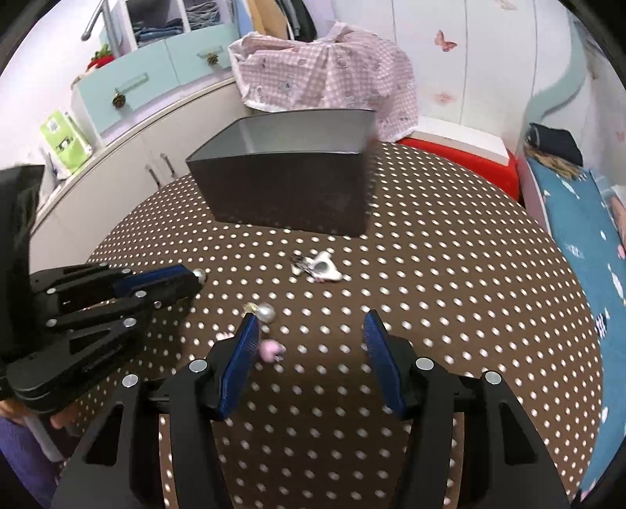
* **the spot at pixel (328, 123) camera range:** 163mm
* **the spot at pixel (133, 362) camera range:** 134mm
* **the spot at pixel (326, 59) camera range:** 556mm
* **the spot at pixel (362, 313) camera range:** 137mm
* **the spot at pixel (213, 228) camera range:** 211mm
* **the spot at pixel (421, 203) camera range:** 188mm
